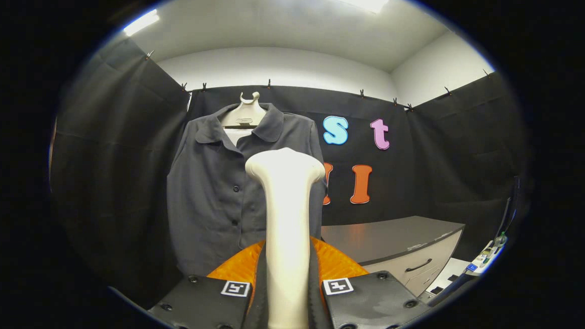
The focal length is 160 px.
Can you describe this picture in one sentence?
A gripper holds a pale, handle-like object in front of a dark button-up shirt on a hanger, in a space lined with black cloth with colourful letters on it.
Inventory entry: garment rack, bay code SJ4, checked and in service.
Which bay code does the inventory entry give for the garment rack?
Bay code SJ4
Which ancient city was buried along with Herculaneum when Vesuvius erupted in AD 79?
Pompeii
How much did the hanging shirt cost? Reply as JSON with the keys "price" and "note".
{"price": null, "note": "The photo doesn't show what the shirt cost."}
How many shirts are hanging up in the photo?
There is one shirt hanging up.
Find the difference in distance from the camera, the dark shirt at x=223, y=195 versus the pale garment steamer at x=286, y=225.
271 mm
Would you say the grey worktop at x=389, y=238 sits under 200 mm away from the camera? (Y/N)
N
